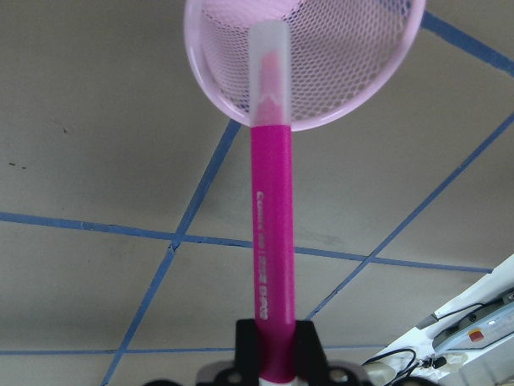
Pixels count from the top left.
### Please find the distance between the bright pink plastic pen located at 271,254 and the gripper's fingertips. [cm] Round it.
Approx. 5 centimetres.

